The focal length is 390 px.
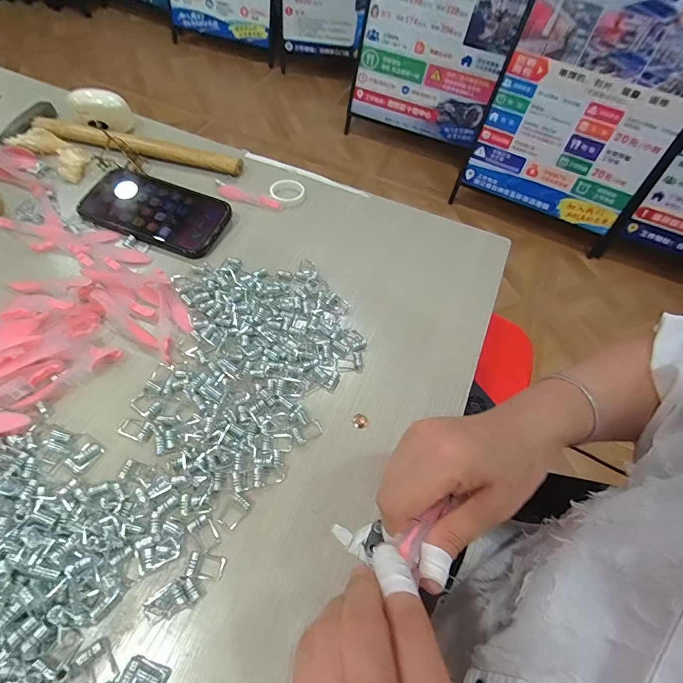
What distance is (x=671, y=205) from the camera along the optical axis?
1416mm

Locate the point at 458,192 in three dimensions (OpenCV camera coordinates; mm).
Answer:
(506, -640, 1679)

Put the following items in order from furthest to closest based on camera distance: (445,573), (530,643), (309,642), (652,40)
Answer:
(652,40) > (530,643) > (445,573) > (309,642)

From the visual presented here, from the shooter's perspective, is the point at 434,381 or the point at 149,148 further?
the point at 149,148

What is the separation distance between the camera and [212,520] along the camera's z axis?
26.3 cm

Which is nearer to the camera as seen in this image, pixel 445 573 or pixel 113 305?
pixel 445 573

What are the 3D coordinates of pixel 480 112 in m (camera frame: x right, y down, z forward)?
(0.587, -0.965, 1.642)

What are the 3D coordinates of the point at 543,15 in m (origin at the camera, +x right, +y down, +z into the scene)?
(0.632, -1.022, 1.220)

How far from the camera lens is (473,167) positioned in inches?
61.61

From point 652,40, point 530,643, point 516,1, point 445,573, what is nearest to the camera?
point 445,573

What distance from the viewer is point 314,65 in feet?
7.156

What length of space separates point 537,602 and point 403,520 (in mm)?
104

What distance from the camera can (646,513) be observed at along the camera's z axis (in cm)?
22.1

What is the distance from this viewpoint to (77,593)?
233 mm

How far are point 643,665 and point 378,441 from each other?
7.12 inches

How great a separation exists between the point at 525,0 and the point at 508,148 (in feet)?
1.572

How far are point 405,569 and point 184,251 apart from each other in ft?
1.122

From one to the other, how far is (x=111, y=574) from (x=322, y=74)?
8.379ft

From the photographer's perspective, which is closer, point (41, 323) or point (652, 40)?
point (41, 323)

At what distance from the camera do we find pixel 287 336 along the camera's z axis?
13.47 inches

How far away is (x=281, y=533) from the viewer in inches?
10.35

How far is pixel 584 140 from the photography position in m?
1.373

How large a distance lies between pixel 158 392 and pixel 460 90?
182.7 centimetres
